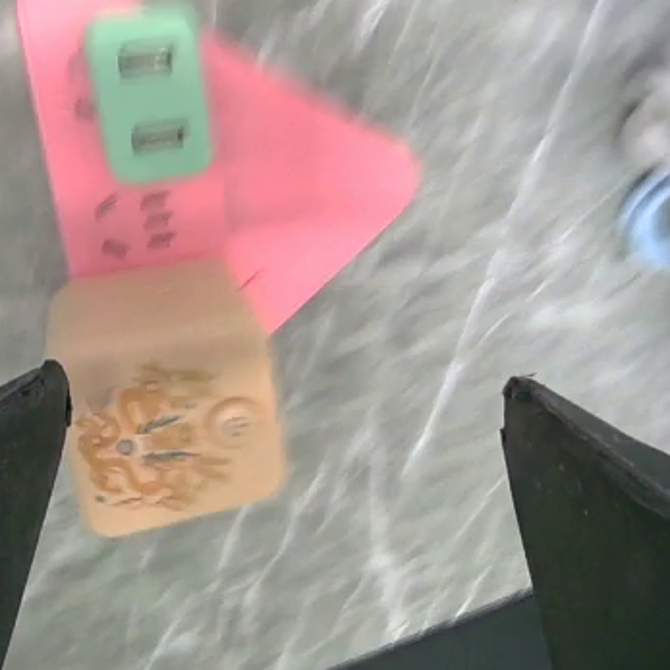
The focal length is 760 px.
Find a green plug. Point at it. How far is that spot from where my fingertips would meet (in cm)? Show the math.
Where the fingertips would meet: pixel (283, 390), depth ≈ 14.9 cm
Green plug: pixel (147, 93), depth ≈ 17.9 cm
Ahead = object depth − fingertip depth = 17.9 − 14.9 = 3.0 cm
Right of the fingertips ≈ -3.3 cm
Down from the fingertips ≈ -6.7 cm
Total distance = √(ahead² + right² + down²) = √(3.0² + (-3.3)² + (-6.7)²) = 8.0 cm
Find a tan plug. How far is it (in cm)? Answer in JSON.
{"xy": [172, 412], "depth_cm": 19.2}
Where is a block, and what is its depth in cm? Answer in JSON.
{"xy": [300, 190], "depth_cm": 24.5}
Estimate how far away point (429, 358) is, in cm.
35.3
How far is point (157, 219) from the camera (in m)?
0.235
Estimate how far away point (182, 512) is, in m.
0.203
